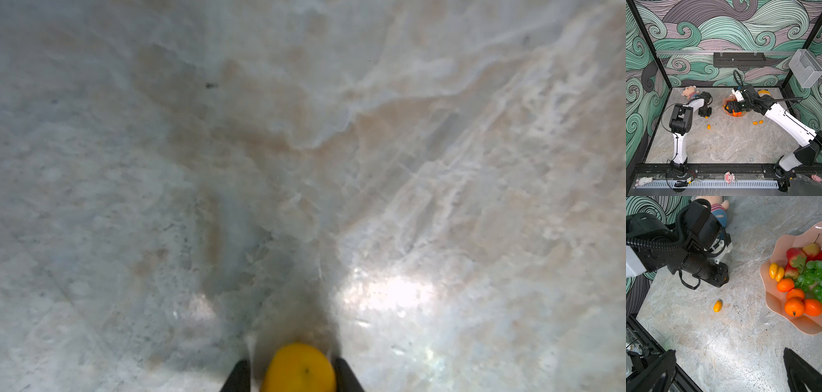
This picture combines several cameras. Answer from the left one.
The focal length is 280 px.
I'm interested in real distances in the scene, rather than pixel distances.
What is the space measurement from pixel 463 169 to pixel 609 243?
2.19 inches

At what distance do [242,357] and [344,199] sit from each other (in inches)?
2.33

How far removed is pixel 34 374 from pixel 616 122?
0.601ft

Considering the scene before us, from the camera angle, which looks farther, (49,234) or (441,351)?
(441,351)

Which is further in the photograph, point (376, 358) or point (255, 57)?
point (376, 358)

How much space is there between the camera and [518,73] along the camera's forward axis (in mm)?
74

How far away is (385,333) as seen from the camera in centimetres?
9.3

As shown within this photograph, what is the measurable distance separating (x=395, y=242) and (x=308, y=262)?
0.085 feet

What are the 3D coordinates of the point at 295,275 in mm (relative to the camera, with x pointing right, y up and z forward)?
(-5, -22, 83)

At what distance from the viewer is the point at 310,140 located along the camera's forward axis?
0.235 ft

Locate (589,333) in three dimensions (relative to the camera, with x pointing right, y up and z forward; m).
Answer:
(0.095, -0.045, 0.103)

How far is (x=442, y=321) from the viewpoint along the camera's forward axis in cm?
9.4

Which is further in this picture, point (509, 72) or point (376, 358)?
point (376, 358)

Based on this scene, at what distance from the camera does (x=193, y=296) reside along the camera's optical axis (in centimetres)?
8.1

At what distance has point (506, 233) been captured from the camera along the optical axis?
8.7 centimetres

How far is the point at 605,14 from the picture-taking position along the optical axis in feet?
0.24

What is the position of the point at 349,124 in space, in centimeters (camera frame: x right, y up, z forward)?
(0.9, 1.6, 7.2)

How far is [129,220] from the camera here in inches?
2.82

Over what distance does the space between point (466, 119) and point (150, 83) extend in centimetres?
7.7

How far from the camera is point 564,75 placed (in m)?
0.07

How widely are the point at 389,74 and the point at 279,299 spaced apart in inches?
2.53
